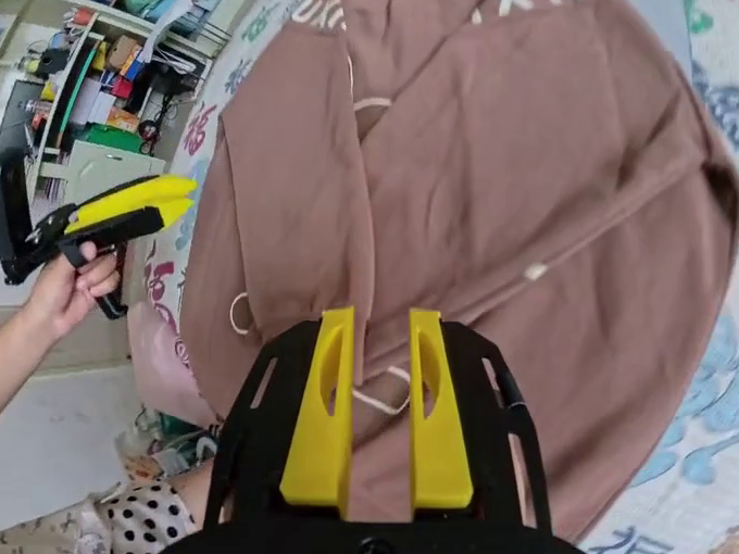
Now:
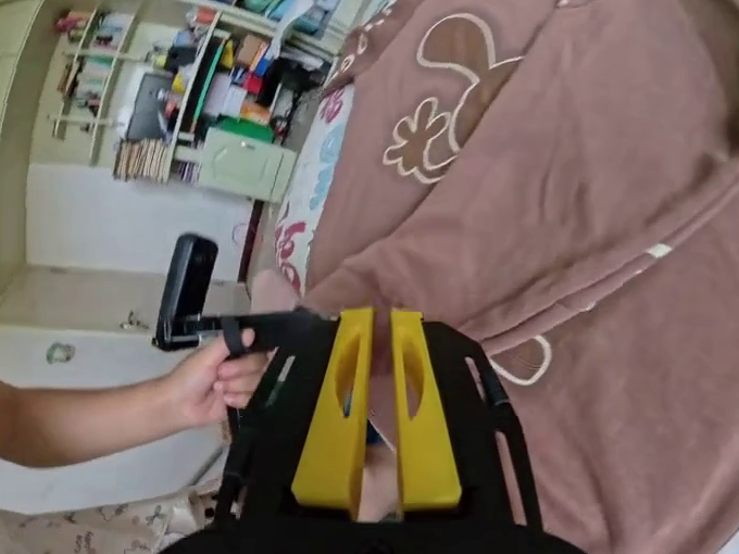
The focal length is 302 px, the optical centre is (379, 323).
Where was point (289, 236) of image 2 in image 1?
[159, 276]
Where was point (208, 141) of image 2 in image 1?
[73, 155]
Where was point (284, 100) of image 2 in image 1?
[153, 104]
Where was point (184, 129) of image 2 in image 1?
[50, 142]
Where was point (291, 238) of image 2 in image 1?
[161, 278]
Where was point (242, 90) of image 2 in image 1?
[111, 96]
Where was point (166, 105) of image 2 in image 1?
[34, 117]
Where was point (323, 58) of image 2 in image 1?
[196, 60]
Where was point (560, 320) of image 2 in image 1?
hidden
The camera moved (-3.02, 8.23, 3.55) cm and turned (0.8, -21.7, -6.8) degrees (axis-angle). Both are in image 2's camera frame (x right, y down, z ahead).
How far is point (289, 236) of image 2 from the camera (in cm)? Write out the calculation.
Match in image 1: (159, 276)
Lens distortion: too large to triangulate
Depth by eye ≈ 90.3 cm
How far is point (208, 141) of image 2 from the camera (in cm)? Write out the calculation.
Match in image 1: (73, 155)
Lens distortion: too large to triangulate
Depth by eye ≈ 252.0 cm
